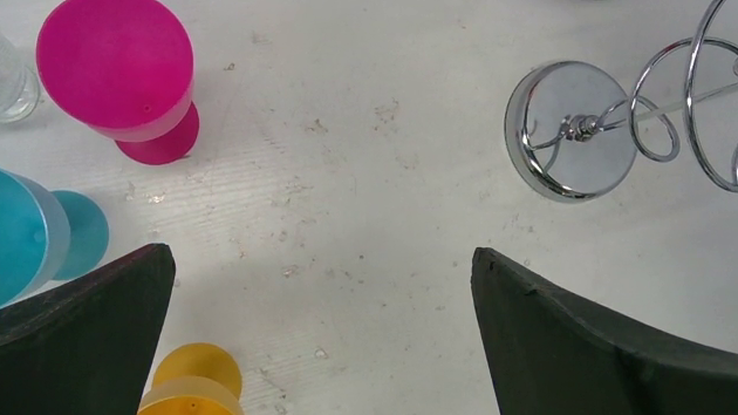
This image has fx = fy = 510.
Q1. Relative to the magenta cup, is a leftward gripper move in the camera view a move toward or away from it?
A1. toward

Q2. Suppose the magenta cup gets bumped rightward in the photo. Does that move it toward the centre?
A2. yes

